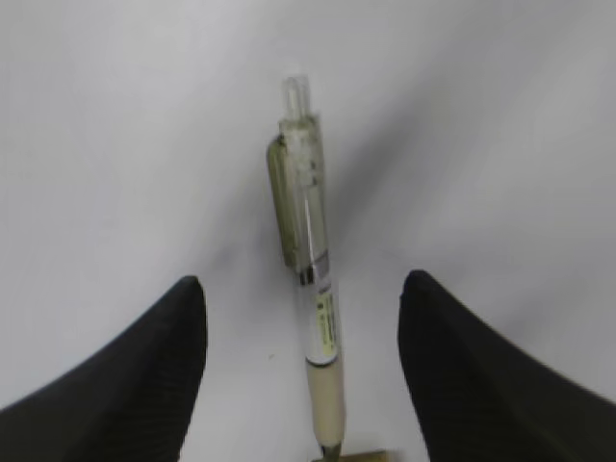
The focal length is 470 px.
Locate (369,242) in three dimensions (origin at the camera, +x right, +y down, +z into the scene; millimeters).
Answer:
(19, 9, 153)

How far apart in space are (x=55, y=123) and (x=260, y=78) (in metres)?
0.060

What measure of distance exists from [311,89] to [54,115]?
7.3 centimetres

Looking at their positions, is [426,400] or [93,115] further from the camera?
[93,115]

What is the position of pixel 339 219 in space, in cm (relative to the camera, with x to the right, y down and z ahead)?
(0.9, 0.2, 15.0)

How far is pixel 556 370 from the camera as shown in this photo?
176 millimetres

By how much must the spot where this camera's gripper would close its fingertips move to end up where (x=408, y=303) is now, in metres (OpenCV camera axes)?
(0.024, -0.004, -0.009)

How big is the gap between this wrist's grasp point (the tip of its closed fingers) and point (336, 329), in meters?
0.044

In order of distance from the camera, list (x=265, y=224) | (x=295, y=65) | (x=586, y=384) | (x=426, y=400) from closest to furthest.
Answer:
(x=426, y=400), (x=295, y=65), (x=265, y=224), (x=586, y=384)

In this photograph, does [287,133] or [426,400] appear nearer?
[426,400]

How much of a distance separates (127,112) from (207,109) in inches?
0.89

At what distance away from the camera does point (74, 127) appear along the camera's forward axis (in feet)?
0.449

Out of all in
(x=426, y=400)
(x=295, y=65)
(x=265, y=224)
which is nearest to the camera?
(x=426, y=400)

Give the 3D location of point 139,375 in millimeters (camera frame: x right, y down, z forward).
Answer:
(-28, 26, 77)

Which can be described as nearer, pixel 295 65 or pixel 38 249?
pixel 295 65

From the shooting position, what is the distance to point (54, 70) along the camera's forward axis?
13.0cm

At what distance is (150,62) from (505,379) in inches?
4.49

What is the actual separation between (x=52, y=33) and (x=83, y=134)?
0.028 metres

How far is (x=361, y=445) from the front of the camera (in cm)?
19.1

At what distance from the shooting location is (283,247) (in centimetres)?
15.0

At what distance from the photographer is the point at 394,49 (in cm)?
12.9

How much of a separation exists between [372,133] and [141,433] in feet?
0.316

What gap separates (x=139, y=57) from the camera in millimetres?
129

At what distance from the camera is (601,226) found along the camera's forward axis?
0.152 meters

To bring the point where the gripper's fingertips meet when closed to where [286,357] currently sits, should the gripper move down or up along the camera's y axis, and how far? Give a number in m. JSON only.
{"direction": "down", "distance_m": 0.027}

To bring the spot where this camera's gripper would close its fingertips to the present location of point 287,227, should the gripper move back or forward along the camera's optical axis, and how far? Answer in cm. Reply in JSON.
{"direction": "forward", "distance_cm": 2.4}

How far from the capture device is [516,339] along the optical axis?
0.557 feet
